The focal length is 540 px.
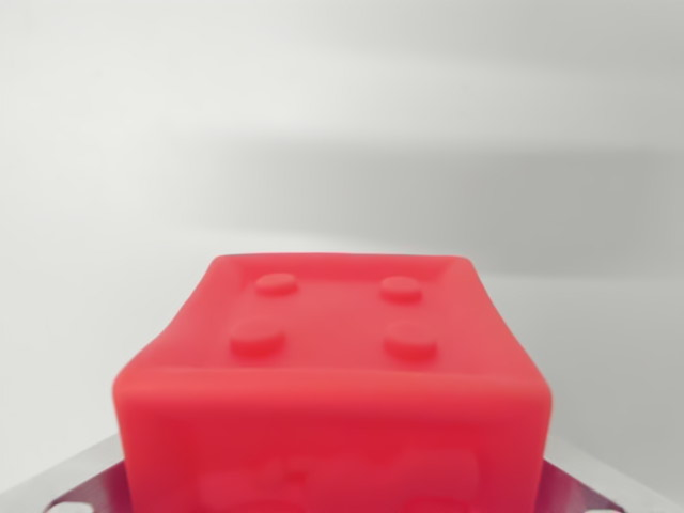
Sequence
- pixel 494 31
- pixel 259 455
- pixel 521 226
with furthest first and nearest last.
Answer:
pixel 521 226 → pixel 494 31 → pixel 259 455

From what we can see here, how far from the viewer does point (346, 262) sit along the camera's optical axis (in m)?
0.110

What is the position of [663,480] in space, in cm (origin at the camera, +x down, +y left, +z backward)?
(11.7, -16.5, -28.6)

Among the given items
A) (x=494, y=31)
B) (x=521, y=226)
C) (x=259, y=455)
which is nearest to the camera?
(x=259, y=455)

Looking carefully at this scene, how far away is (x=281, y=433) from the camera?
74 millimetres

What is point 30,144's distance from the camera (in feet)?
0.788

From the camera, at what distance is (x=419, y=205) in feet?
0.808

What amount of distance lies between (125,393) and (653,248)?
0.811 ft

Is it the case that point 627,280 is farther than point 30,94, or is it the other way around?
point 627,280

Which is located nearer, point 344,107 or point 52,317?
point 344,107

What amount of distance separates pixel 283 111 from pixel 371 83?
0.130ft

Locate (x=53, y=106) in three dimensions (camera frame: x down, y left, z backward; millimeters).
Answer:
(-66, 128, -236)

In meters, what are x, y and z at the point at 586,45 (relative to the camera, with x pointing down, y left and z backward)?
(-0.089, -0.098, -0.227)

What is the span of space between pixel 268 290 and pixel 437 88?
0.537 feet

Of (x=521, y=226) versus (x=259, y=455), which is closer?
(x=259, y=455)

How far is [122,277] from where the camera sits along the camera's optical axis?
25.7cm

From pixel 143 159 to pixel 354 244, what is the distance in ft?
0.332

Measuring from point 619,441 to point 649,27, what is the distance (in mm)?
198

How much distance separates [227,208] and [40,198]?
84mm

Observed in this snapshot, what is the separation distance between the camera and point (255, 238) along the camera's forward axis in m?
0.251

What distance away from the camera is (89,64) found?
231mm

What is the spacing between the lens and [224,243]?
0.825 feet

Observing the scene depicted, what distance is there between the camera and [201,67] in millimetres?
231
